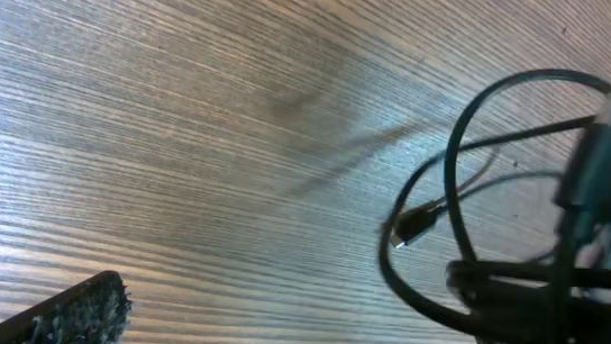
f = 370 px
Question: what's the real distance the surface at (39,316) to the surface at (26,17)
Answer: 0.110 m

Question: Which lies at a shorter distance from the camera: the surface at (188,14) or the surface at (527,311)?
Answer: the surface at (527,311)

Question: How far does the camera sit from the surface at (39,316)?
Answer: 0.067 m

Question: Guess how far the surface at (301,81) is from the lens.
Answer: 0.167 m

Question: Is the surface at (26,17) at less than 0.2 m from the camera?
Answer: yes

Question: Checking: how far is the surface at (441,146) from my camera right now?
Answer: 0.211 m

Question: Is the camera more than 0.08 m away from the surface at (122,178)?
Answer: yes

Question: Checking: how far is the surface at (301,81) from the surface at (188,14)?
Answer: 0.055 m

